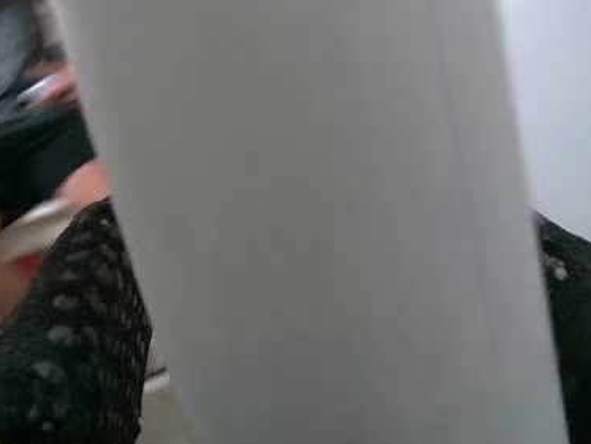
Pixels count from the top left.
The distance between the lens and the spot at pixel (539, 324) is 6.3 cm.
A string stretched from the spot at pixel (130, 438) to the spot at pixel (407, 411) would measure 3.0 cm.
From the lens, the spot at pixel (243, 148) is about 5.3 cm away.
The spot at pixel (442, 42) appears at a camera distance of 5.6 cm.
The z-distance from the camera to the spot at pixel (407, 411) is 5.8 cm.
